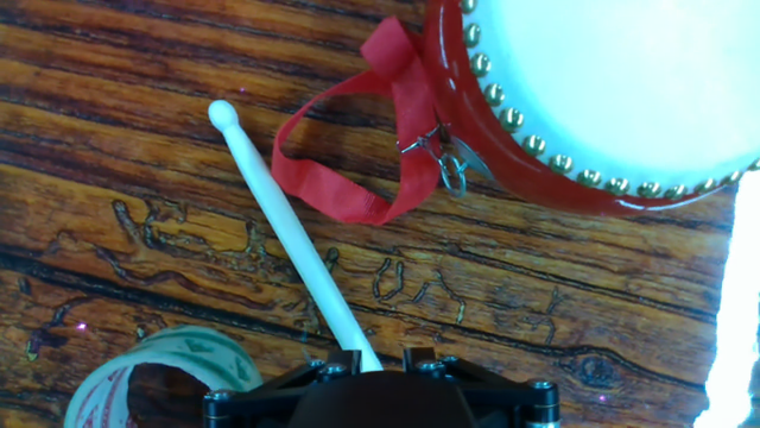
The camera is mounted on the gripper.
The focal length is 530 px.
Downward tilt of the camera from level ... 88°
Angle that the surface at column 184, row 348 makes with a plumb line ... 1°
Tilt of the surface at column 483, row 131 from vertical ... 13°
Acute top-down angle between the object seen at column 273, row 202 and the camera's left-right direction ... 61°
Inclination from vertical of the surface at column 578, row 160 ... 61°
